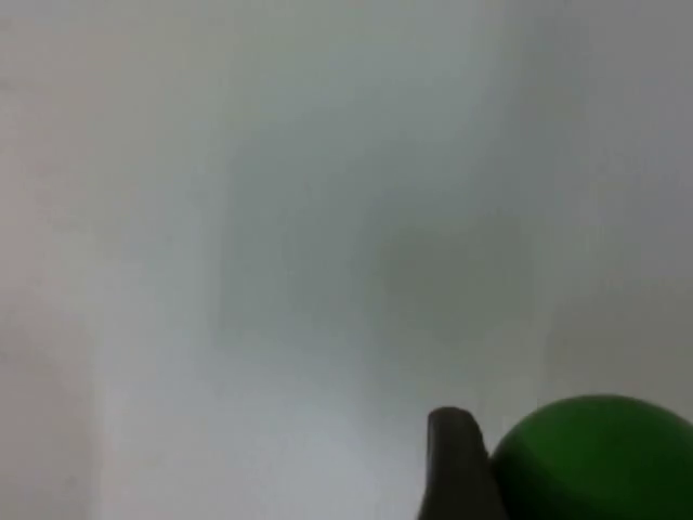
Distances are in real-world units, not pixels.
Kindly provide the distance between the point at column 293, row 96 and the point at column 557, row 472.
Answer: about 9.7cm
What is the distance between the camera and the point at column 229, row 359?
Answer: about 16.2cm
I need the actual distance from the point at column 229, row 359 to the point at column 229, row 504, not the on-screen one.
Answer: about 3.7cm
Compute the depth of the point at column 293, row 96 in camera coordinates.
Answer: about 15.1cm
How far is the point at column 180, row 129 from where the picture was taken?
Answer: about 15.4cm
